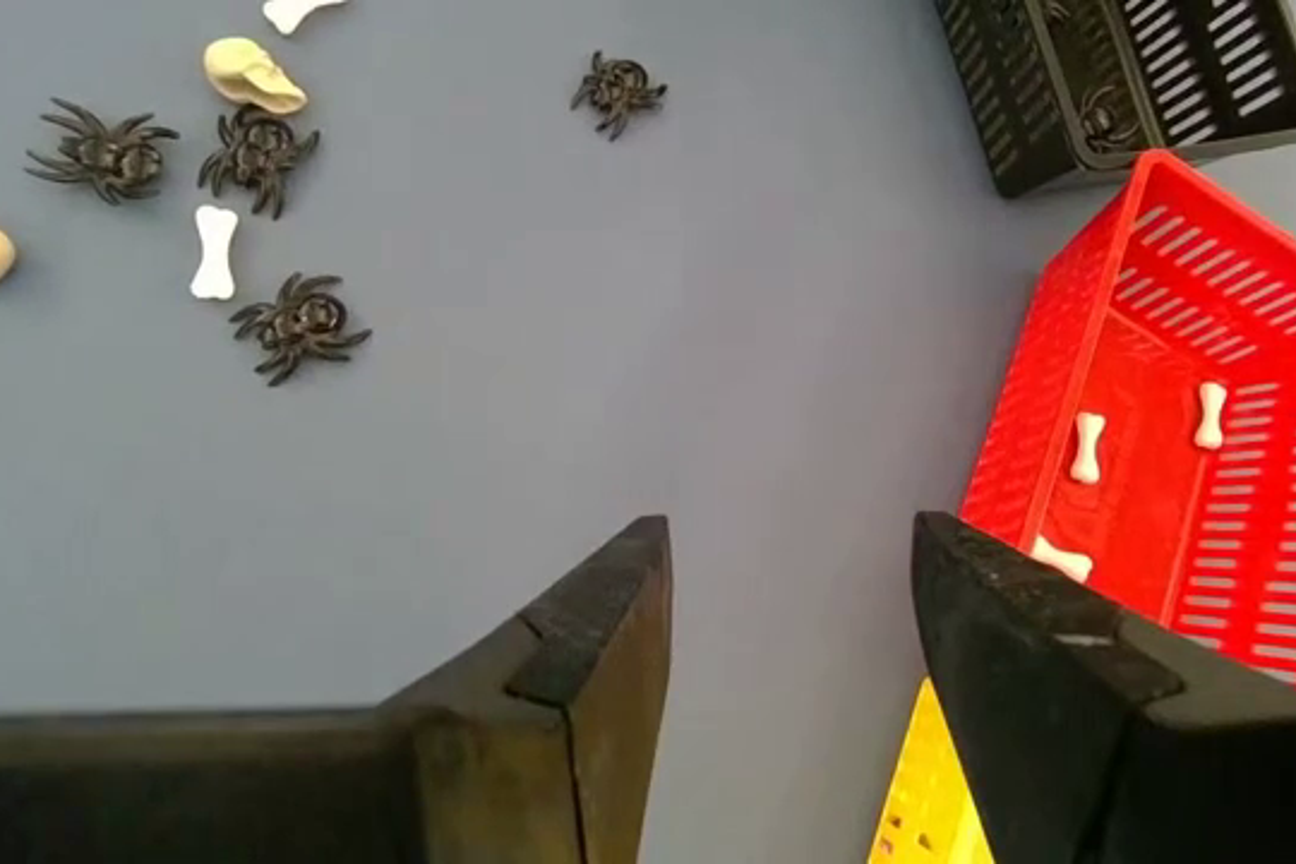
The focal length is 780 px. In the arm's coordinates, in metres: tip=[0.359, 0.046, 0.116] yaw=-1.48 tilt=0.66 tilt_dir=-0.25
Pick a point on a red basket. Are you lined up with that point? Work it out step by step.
Red basket: pixel (1198, 457)
Where the gripper would land if lowered straight down: (646, 596)
Error right in the image ≈ 0.205 m
Error up in the image ≈ 0.053 m
Image right, in the arm's axes = (cos(yaw), sin(yaw)) = (cos(-1.48), sin(-1.48)) = (0.091, -0.996)
Image up, in the arm's axes = (-sin(yaw), cos(yaw)) = (0.996, 0.091)
Move = error right · image right + error up · image up = 0.205 · (0.091, -0.996) + 0.053 · (0.996, 0.091) = (0.071, -0.199) m
New position = tip + move = (0.359, 0.046) + (0.071, -0.199) = (0.430, -0.153) m
Length of the move = √(0.071² + (-0.199)²) = 0.211 m
Lined up (within 0.02 m)? 0.211 ≥ 0.02, so no
